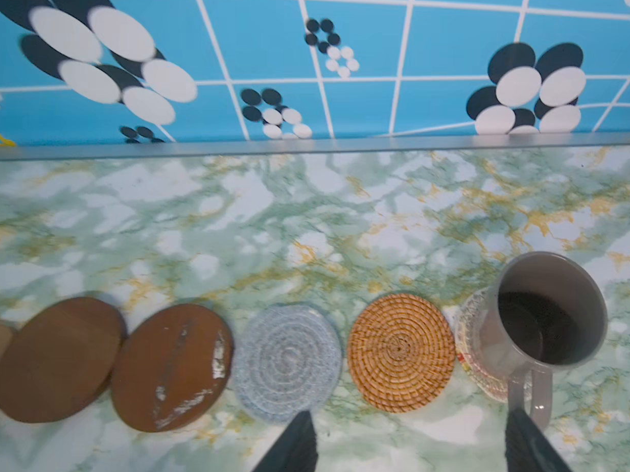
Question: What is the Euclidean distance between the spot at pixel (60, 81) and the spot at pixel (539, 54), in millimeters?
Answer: My estimate is 566 mm.

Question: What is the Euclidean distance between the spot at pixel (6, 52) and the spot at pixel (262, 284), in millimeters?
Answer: My estimate is 367 mm.

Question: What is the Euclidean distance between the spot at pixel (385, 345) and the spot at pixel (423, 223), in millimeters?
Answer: My estimate is 139 mm.

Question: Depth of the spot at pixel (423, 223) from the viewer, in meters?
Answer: That's 0.386 m.

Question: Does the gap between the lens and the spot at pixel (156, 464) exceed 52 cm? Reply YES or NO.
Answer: NO

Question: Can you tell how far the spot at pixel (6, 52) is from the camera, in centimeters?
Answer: I'd estimate 47.9 cm.

